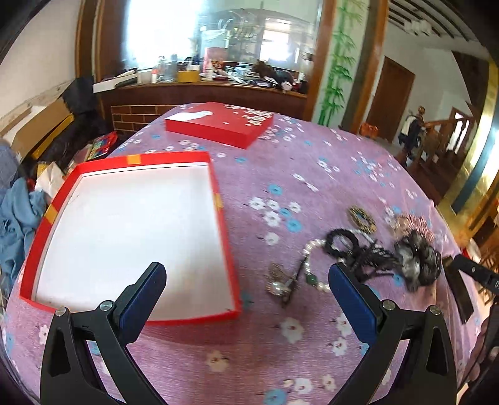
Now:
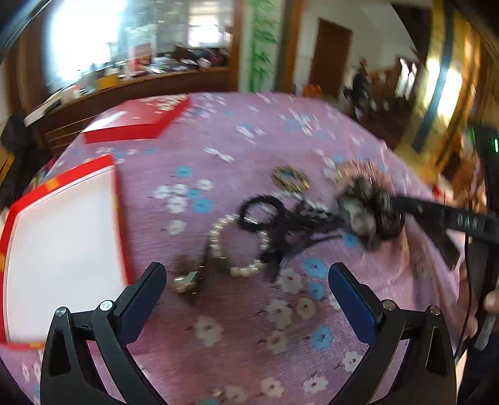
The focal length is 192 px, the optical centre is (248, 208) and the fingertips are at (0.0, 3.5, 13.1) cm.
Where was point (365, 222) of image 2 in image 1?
[412, 268]
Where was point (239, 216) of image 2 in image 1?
[325, 242]
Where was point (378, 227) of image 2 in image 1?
[421, 273]
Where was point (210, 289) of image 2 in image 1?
[299, 297]
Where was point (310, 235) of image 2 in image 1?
[376, 271]
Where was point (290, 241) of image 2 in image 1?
[365, 272]
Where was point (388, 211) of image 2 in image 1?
[430, 261]
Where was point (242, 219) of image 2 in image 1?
[328, 245]
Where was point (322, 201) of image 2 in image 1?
[382, 243]
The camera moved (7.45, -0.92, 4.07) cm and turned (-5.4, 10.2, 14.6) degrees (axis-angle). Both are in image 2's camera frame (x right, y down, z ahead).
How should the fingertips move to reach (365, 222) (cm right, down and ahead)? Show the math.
In image 1: (412, 268)
Lens distortion: too large to triangulate
Estimated depth ≈ 19.7 cm
Right of the camera ≈ 14.0 cm
Down from the camera ≈ 1.7 cm
From the fingertips = (right, down, depth) - fingertips = (14.0, 1.7, 19.7) - (0.0, 3.5, 13.1) = (14.0, -1.8, 6.6) cm
Between the fingers? no
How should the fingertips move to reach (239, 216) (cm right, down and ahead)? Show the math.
In image 1: (325, 242)
Lens distortion: too large to triangulate
Estimated depth ≈ 21.6 cm
Right of the camera = (x - centre x) * depth / focal length = (239 - 248) * 21.6 / 192 = -1.0 cm
Down from the camera = (y - centre y) * depth / focal length = (216 - 208) * 21.6 / 192 = 0.9 cm
From the fingertips = (right, down, depth) - fingertips = (-1.0, 0.9, 21.6) - (0.0, 3.5, 13.1) = (-1.0, -2.6, 8.5) cm
Between the fingers? no
